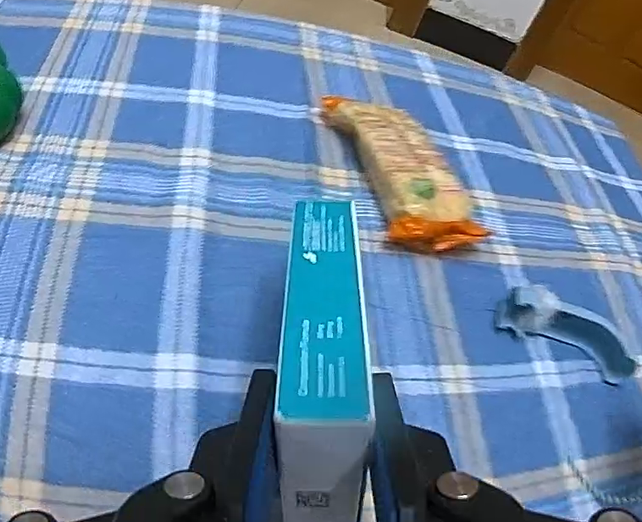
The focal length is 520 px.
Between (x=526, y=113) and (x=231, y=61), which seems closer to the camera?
(x=231, y=61)

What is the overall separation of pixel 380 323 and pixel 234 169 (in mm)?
96

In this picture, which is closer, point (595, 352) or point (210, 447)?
point (210, 447)

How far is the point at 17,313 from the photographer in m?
0.160

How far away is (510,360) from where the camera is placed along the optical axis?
8.18 inches

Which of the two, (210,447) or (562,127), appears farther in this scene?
(562,127)

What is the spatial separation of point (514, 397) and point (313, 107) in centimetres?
18.2

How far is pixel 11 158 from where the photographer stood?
200mm

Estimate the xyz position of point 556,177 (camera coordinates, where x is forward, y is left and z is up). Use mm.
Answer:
(309, -152, 54)

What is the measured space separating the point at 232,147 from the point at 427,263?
0.106 m

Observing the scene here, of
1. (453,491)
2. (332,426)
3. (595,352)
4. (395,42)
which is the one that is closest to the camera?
(453,491)

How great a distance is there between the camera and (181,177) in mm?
220

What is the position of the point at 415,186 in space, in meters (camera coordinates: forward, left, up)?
(0.225, -0.041, 0.033)

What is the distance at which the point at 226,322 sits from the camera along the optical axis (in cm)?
18.4

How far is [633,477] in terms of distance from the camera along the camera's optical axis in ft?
0.608

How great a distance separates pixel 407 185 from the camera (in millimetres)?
224

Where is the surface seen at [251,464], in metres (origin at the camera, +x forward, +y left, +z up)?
(0.081, 0.011, -0.034)

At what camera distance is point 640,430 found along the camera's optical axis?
20.2 cm

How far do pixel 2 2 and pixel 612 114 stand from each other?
216.8 cm

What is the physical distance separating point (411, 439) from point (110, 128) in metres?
0.203

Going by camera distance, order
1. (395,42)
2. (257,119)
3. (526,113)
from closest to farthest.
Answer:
(257,119)
(526,113)
(395,42)

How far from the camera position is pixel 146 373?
0.163 metres
